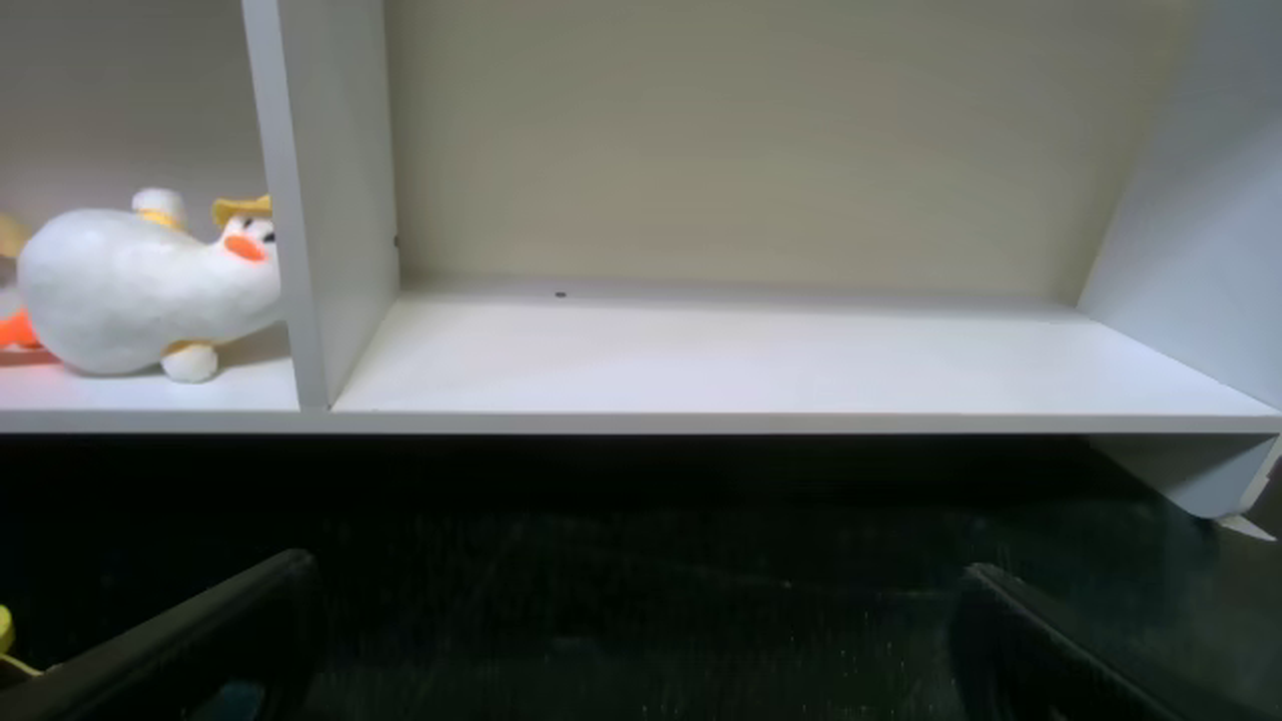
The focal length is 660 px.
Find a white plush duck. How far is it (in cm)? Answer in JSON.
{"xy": [141, 293], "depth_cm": 29.1}
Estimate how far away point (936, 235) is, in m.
0.494
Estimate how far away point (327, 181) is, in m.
0.292
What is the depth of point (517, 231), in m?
0.464
